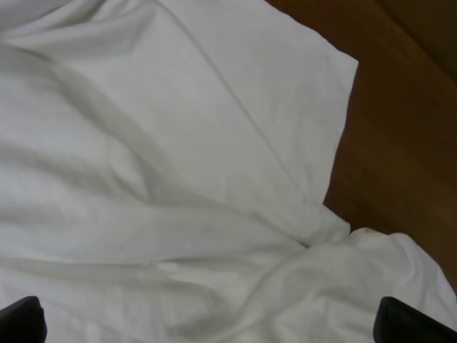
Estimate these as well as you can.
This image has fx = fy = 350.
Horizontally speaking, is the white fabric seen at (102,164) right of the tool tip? No.
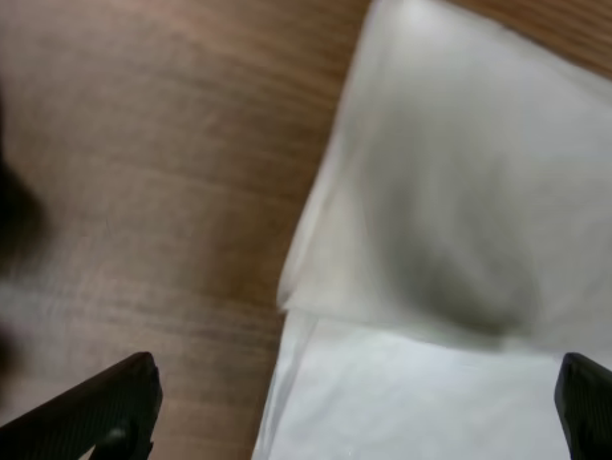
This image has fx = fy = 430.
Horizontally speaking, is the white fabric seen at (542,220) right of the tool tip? Yes.
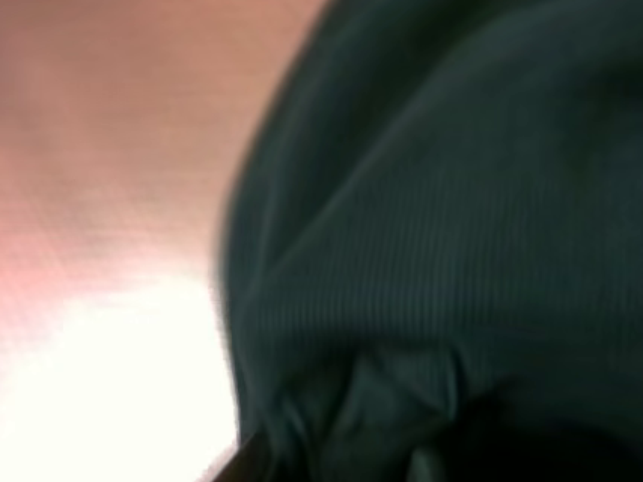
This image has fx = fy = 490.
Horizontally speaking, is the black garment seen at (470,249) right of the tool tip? Yes.
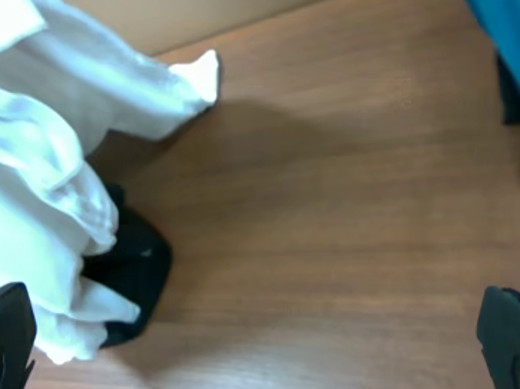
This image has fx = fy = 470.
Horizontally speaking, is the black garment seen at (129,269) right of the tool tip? No.
